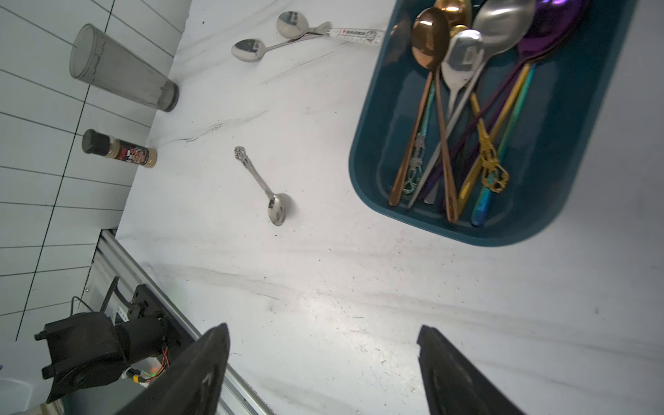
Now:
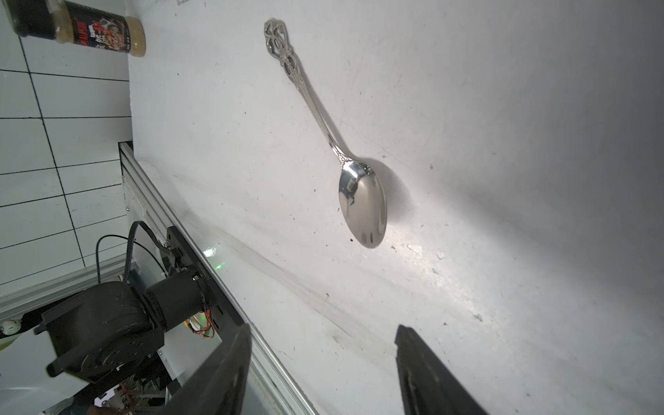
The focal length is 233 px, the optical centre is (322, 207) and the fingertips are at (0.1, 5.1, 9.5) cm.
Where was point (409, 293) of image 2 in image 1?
[304, 251]
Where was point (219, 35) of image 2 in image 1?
[209, 154]
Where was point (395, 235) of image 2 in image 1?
[293, 224]
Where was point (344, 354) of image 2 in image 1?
[277, 318]
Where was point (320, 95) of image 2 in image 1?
[259, 172]
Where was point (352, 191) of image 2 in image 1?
[272, 204]
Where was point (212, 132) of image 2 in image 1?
[195, 202]
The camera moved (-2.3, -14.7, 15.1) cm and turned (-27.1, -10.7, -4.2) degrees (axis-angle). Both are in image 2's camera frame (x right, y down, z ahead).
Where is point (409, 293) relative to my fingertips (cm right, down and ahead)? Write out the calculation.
Same point in image 1: (304, 251)
Lens distortion: small
Corrected for the turn = (304, 251) rotated by (27.1, 10.7, 4.2) degrees = (349, 138)
Parallax in y = 138 - 293 = -155 px
Pixels from centre = 138 - 207 = -69 px
Depth = (focal length × move down - pixels from centre × move ahead) / parallax = (233 × (-14.7) - (-69) × 15.1) / (-155) = (-3425.1 - (-1041.9)) / (-155) = -2383.2 / (-155) = 15.4 cm
Right of the camera ≈ 5.8 cm
Down from the camera ≈ 5.3 cm
From the fingertips = (right, down, depth) - fingertips = (5.8, 5.3, 15.4) - (0.1, 5.1, 9.5) = (5.7, 0.2, 5.9) cm
If I closed now, would that point be between the fingertips? no
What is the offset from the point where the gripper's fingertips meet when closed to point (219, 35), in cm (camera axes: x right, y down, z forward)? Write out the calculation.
Same point in image 1: (209, 154)
Lens distortion: small
Corrected for the turn = (209, 154) rotated by (27.1, 10.7, 4.2) degrees = (247, 14)
Parallax in x = 247 - 219 = 28 px
Pixels from centre = 247 - 322 = -75 px
Depth = (focal length × move right - pixels from centre × move ahead) / parallax = (233 × (-2.3) - (-75) × 15.1) / 28 = (-535.9 - (-1132.5)) / 28 = 596.6 / 28 = 21.3 cm
Right of the camera ≈ -9.4 cm
Down from the camera ≈ -14.8 cm
From the fingertips = (right, down, depth) - fingertips = (-9.4, -14.8, 21.3) - (0.1, 5.1, 9.5) = (-9.5, -19.9, 11.8) cm
If I closed now, would that point be between the fingertips? no
